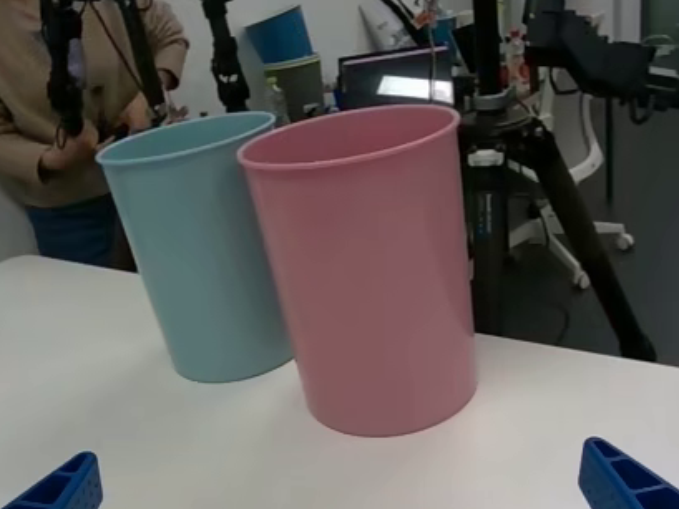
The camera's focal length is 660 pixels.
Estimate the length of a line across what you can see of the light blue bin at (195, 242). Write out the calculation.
Real size ≈ 25.6 cm
Edges: (183, 121), (218, 384)
Size in the image = √((218 − 183)² + (384 − 121)²) = 265 px
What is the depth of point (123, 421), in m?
0.57
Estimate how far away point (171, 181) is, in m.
0.53
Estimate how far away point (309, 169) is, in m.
0.41
